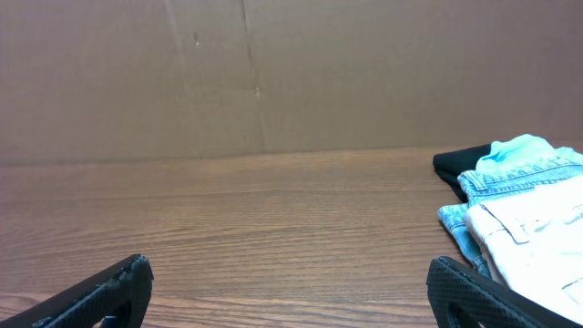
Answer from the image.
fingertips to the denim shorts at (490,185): 37.2 centimetres.
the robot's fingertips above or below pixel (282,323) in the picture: Above.
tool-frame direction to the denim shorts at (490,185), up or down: Down.
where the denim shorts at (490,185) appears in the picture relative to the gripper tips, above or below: Above.
